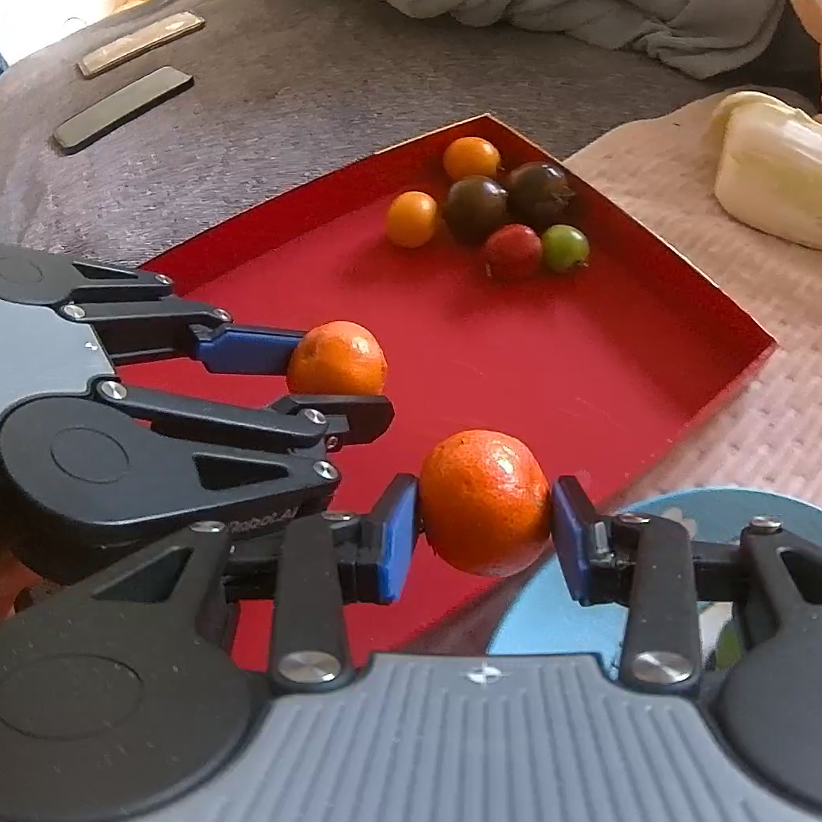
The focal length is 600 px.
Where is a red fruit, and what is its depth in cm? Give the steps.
Location: (512, 252)
Opposite edges: (485, 261), (541, 245)
Span in the image = √((541 - 485)² + (261 - 245)²) = 58 px
Actual span ≈ 3.1 cm
Distance = focal length · actual span / span in the image = 600 · 3.1 / 58 = 32.1 cm
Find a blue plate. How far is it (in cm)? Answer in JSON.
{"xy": [543, 622], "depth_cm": 20.9}
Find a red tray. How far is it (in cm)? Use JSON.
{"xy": [609, 360], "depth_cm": 29.7}
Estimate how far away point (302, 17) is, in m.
0.581
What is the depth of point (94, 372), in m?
0.128
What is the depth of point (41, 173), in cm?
41.3
